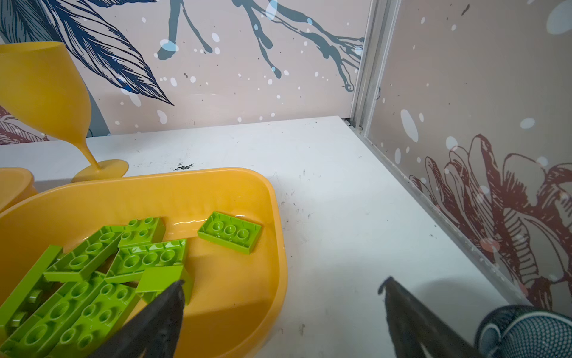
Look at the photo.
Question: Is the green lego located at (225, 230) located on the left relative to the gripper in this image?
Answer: Yes.

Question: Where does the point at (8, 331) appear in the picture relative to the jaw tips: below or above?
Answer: Below.

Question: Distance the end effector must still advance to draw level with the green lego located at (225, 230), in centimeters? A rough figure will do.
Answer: Approx. 11 centimeters.

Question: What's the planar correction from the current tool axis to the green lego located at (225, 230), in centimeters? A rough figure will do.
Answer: 6 centimeters left, 6 centimeters down.

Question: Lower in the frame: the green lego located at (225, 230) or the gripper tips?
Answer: The gripper tips.

